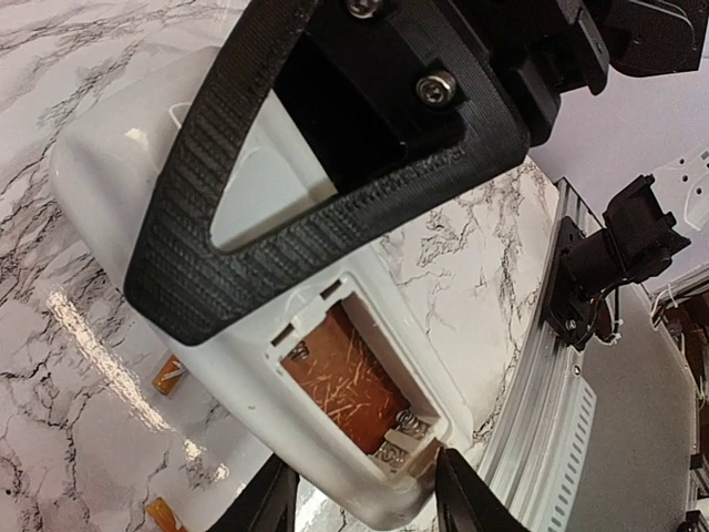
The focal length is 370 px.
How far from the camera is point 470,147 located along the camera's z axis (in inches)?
2.61

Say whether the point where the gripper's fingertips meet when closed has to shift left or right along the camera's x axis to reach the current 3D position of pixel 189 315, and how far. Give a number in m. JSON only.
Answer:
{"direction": "left", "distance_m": 0.027}

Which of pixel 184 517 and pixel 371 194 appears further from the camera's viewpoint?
pixel 184 517

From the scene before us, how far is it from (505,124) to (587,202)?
590mm

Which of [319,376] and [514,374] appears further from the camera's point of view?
[514,374]

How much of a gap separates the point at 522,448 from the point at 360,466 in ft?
0.766

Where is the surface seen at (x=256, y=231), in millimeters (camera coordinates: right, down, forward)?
(-17, -7, 60)

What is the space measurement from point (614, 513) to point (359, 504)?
37.7cm

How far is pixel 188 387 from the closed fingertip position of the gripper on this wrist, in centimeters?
11.6

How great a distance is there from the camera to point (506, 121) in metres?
0.067

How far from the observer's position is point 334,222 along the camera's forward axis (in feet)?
0.200

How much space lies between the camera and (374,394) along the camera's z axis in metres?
0.092

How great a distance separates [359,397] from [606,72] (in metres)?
0.098

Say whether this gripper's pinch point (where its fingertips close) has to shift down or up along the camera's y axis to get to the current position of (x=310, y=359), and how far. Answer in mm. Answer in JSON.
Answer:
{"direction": "up", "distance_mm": 34}

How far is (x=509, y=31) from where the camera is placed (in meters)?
0.063

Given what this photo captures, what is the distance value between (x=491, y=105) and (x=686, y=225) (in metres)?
0.316

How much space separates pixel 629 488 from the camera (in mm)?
301

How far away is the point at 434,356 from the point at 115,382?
0.154 meters

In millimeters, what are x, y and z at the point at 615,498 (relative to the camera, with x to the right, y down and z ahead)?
(268, 236, 282)

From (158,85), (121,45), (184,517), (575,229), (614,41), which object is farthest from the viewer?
(575,229)

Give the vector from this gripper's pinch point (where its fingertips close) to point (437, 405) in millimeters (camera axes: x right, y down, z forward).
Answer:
(19, -18, 0)

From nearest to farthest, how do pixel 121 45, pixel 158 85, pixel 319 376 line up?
pixel 158 85, pixel 319 376, pixel 121 45

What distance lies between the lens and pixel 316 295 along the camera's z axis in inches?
2.76

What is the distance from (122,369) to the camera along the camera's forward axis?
6.10 inches

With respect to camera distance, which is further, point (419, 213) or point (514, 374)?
point (514, 374)

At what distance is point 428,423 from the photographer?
9.3 centimetres

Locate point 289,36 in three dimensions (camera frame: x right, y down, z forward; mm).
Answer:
(-11, -38, 50)
